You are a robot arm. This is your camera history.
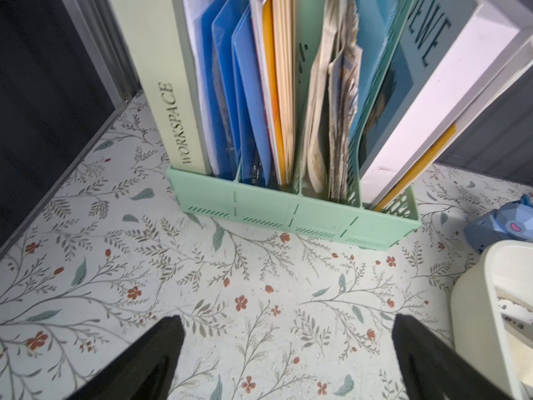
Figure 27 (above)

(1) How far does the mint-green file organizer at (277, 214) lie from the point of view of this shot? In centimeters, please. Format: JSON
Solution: {"value_cm": 30.6}
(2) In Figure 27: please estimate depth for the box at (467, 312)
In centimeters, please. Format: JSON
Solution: {"value_cm": 26.0}
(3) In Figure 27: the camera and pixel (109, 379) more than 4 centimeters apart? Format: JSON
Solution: {"value": true}
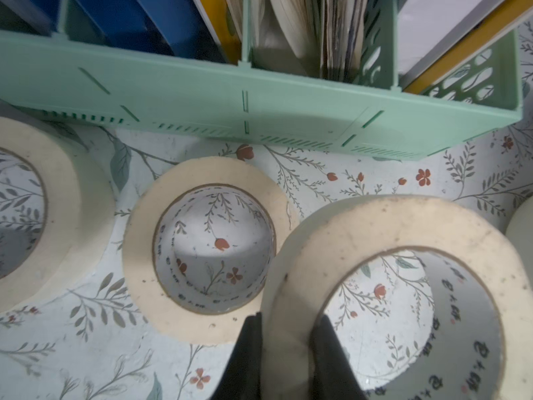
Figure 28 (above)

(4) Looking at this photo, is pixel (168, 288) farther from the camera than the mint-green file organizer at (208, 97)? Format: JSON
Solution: {"value": true}
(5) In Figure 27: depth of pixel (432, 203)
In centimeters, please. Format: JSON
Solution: {"value_cm": 40.4}
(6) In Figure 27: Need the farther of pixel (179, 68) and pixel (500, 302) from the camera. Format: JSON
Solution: {"value": "pixel (500, 302)"}
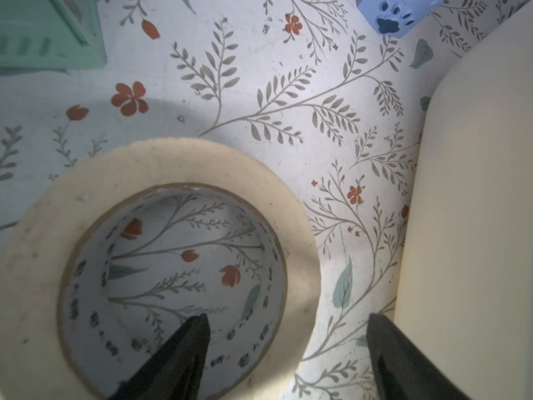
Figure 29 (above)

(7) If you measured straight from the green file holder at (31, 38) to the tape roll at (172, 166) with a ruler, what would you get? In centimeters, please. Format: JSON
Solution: {"value_cm": 6.9}
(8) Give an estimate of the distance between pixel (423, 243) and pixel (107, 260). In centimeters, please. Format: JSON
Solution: {"value_cm": 17.2}
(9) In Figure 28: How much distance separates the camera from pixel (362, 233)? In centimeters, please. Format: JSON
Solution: {"value_cm": 7.8}
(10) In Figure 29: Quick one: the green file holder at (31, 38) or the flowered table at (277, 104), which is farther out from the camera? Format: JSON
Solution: {"value": "flowered table"}
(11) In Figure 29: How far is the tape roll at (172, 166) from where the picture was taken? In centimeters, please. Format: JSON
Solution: {"value_cm": 8.9}
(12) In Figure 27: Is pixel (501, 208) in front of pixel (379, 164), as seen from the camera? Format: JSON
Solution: {"value": false}
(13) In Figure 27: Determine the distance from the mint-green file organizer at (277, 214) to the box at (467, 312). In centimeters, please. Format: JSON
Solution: {"value_cm": 26.5}
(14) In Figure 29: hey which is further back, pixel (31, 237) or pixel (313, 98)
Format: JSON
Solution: {"value": "pixel (313, 98)"}
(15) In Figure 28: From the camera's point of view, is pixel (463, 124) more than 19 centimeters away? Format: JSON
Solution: {"value": false}
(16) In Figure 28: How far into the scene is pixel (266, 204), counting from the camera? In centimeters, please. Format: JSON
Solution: {"value_cm": 15.7}
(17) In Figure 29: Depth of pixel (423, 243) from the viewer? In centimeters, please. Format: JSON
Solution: {"value_cm": 13.2}
